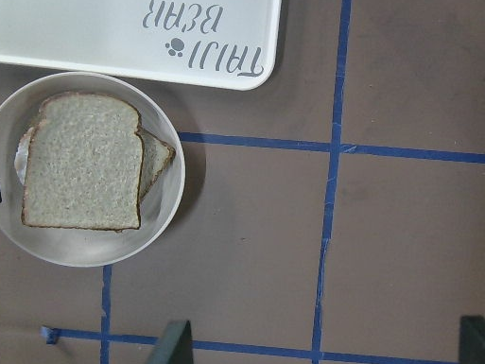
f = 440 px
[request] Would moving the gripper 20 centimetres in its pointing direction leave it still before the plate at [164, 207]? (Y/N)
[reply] Y.
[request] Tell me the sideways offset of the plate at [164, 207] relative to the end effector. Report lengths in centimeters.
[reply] Should be 14.9 centimetres left.
